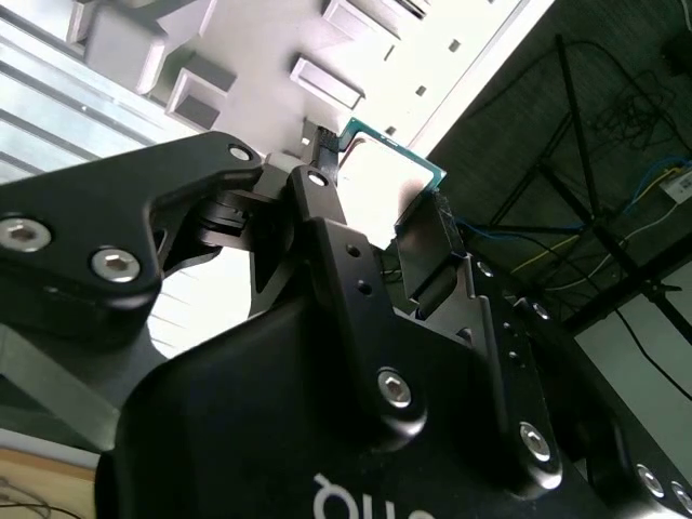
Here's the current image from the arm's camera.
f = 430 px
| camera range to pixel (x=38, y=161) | 14 inches |
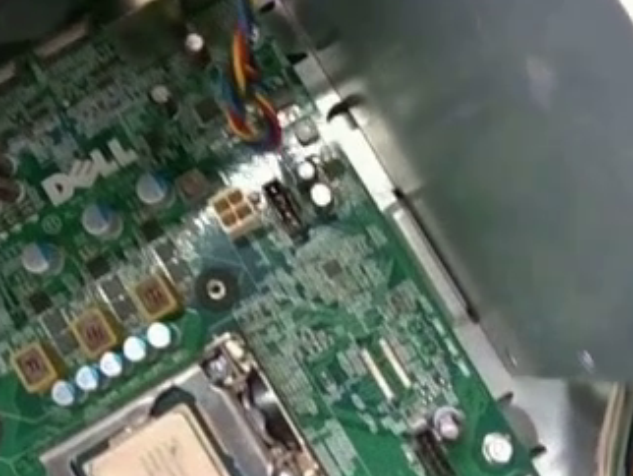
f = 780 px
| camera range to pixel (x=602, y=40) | 3 inches |
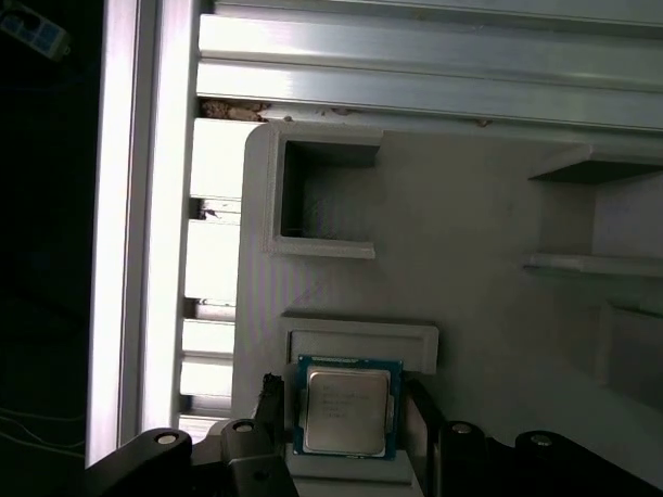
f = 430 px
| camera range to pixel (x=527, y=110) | 7 inches |
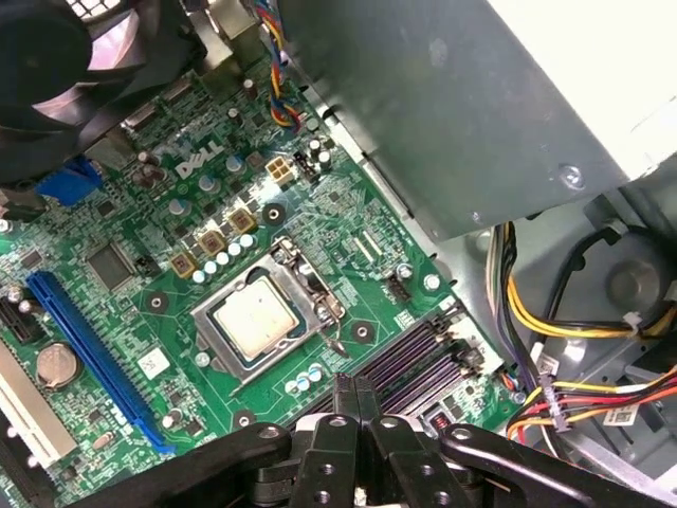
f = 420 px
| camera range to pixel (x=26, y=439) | 8 inches |
